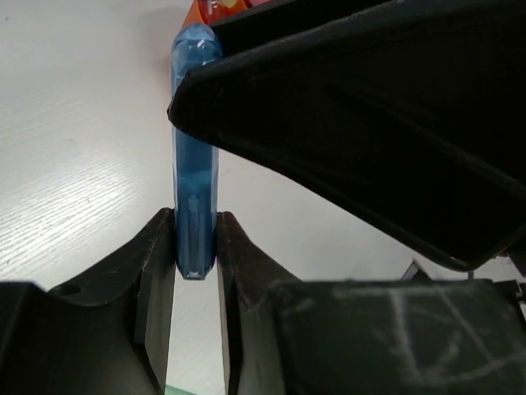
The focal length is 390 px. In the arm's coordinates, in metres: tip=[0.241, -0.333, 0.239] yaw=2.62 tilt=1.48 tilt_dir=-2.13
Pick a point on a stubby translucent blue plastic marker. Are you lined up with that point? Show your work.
Stubby translucent blue plastic marker: pixel (196, 49)
Going straight down, the gripper lands at: (196, 217)
Offset right in the picture ~ -0.027 m
Offset up in the picture ~ 0.011 m
Picture right, in the arm's axes = (cos(yaw), sin(yaw)) = (cos(2.62), sin(2.62)) = (-0.867, 0.498)
Picture up, in the arm's axes = (-sin(yaw), cos(yaw)) = (-0.498, -0.867)
Move = offset right * picture right + offset up * picture up = -0.027 * (-0.867, 0.498) + 0.011 * (-0.498, -0.867) = (0.018, -0.023) m
Goal = tip + move = (0.241, -0.333) + (0.018, -0.023) = (0.259, -0.356) m
Length of the move = sqrt(0.018**2 + (-0.023)**2) = 0.029 m
Lined up (within 0.02 m)? 0.029 >= 0.02, so no
